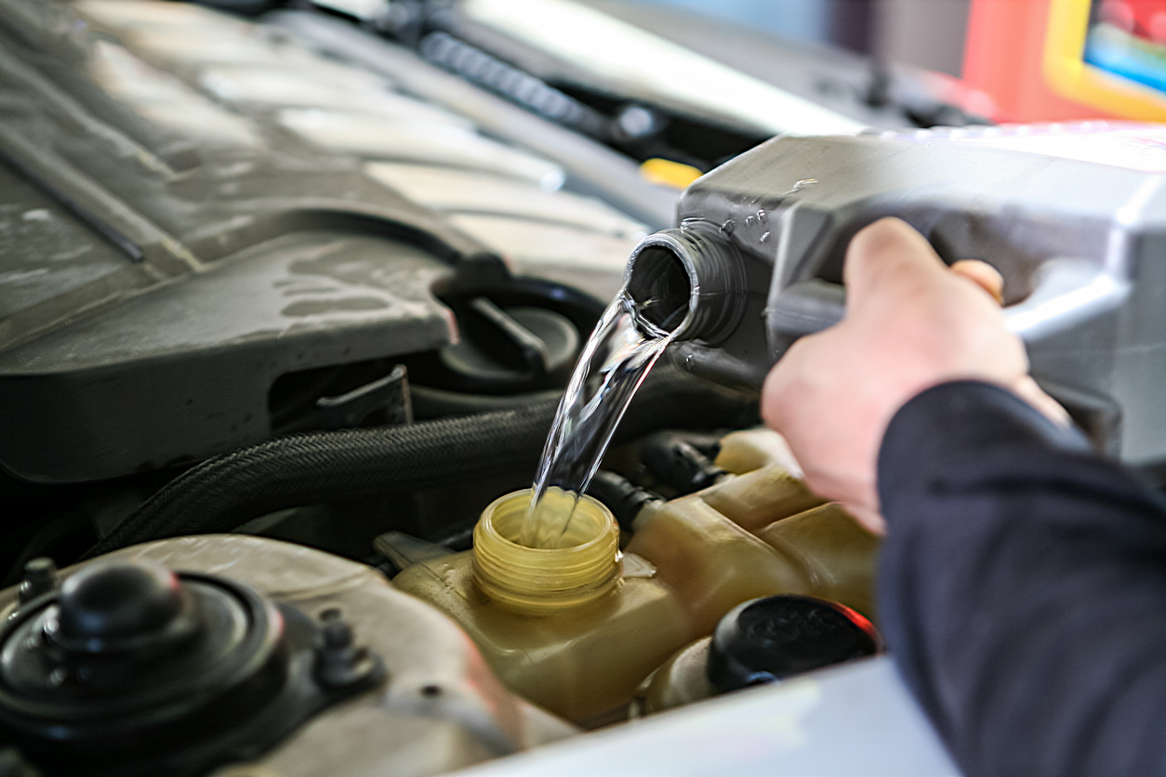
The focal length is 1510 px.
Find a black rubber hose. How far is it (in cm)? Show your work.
Location: (395, 461)
Edges: (87, 555), (749, 401)
Size in pixels = sqrt((749 - 87)^2 + (555 - 401)^2) = 680 px
Actual size ≈ 30.9 cm
Distance = focal length * actual size / size in pixels = 1510 * 30.9 / 680 = 68.6 cm
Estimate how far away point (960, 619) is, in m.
0.446
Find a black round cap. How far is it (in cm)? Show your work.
Location: (785, 639)
Edges: (709, 653), (872, 625)
Size in pixels = sqrt((872 - 709)^2 + (653 - 625)^2) = 165 px
Actual size ≈ 6.3 cm
Distance = focal length * actual size / size in pixels = 1510 * 6.3 / 165 = 57.7 cm
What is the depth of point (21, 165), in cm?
83.7
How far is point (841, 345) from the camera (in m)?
0.516
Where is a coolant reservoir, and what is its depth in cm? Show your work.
Location: (556, 610)
Edges: (412, 565), (670, 653)
Size in pixels = sqrt((670 - 412)^2 + (653 - 565)^2) = 273 px
Actual size ≈ 11.1 cm
Distance = focal length * actual size / size in pixels = 1510 * 11.1 / 273 = 61.4 cm
